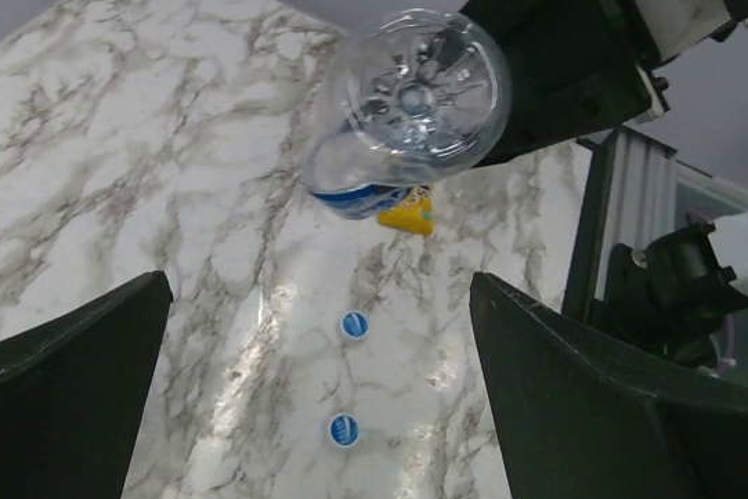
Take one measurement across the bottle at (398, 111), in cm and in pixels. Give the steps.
True size ≈ 5.8 cm
Endpoints: (357, 30), (434, 182)
Size in the image = √((434 − 357)² + (182 − 30)²) = 170 px
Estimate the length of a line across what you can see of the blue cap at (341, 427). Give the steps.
True size ≈ 2.8 cm
Endpoints: (332, 418), (356, 442)
Size in the image = √((356 − 332)² + (442 − 418)²) = 34 px
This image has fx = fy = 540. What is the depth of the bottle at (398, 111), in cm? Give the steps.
Distance = focal length × true size / size in the image = 540 × 5.8 / 170 = 18.4 cm
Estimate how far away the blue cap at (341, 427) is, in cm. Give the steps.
Distance = focal length × true size / size in the image = 540 × 2.8 / 34 = 44.5 cm
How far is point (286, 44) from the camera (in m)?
0.726
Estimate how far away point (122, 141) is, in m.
0.584
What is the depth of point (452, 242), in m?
0.607
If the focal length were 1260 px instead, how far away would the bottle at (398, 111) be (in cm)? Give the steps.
Distance = focal length × true size / size in the image = 1260 × 5.8 / 170 = 43.0 cm
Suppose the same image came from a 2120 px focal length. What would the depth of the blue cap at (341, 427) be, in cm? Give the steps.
Distance = focal length × true size / size in the image = 2120 × 2.8 / 34 = 174.6 cm
